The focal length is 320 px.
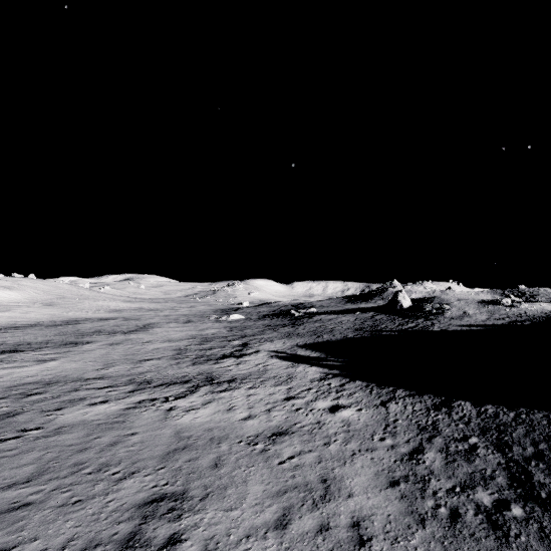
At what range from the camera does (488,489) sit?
10481 millimetres

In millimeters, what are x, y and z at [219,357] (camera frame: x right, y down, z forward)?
(-5477, 8278, 31401)

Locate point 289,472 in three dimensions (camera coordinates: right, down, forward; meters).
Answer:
(0.53, 7.36, 11.64)

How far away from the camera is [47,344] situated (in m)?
35.8

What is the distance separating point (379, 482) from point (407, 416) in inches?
257

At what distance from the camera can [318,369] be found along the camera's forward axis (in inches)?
1047

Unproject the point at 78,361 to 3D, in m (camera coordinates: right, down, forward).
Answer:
(-17.10, 7.71, 28.21)

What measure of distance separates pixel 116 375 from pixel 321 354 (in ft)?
60.0

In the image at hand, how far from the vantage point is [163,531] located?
867 cm

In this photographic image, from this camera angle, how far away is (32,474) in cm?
1127

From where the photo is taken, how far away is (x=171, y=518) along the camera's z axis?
9180 millimetres

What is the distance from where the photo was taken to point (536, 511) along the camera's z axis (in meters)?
9.33

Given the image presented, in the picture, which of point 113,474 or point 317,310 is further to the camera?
point 317,310

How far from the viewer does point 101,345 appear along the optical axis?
36095 millimetres

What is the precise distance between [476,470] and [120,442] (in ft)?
47.0

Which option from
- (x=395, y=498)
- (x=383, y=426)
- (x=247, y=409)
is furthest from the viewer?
(x=247, y=409)

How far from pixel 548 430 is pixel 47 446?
21.7 meters

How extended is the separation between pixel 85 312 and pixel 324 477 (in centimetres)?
7623

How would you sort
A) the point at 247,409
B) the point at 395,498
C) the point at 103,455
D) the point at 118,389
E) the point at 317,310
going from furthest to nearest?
the point at 317,310, the point at 118,389, the point at 247,409, the point at 103,455, the point at 395,498

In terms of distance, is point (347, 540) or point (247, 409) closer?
point (347, 540)

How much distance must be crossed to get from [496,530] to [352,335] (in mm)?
31982

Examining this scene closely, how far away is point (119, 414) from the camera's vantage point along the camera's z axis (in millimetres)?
16821

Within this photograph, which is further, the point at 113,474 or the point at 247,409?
the point at 247,409
